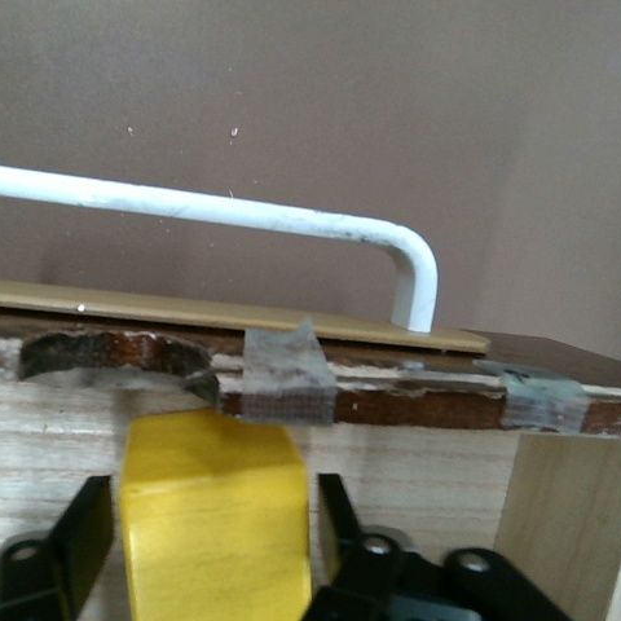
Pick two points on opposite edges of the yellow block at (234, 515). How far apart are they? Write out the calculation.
Physical size ≈ 4.6 cm
Edges: (120, 515), (307, 515)
Size in pixels = 307 - 120 = 187 px
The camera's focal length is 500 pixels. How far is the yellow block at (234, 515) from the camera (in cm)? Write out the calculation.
Depth = focal length * physical size / size in pixels = 500 * 4.6 / 187 = 12.3 cm
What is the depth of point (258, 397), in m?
0.102
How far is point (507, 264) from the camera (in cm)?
31.0
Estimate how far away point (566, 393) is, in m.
0.114
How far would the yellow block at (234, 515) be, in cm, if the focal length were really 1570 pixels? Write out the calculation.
Depth = focal length * physical size / size in pixels = 1570 * 4.6 / 187 = 38.6 cm
